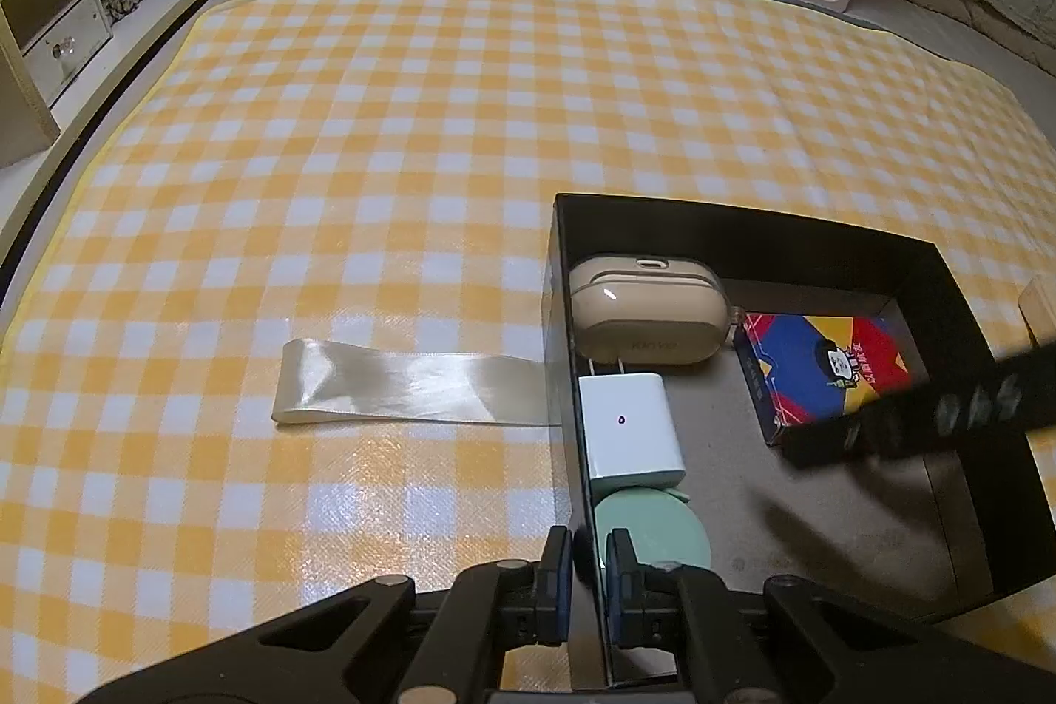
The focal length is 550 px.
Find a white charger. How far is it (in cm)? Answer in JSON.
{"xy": [630, 438], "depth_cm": 20.4}
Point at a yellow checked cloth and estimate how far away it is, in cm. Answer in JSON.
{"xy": [347, 160], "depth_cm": 27.5}
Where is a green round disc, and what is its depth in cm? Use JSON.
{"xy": [663, 527], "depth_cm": 19.9}
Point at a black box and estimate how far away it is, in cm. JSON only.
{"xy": [770, 260], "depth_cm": 24.9}
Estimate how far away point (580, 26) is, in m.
0.392
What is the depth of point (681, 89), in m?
0.370
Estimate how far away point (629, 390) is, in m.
0.213
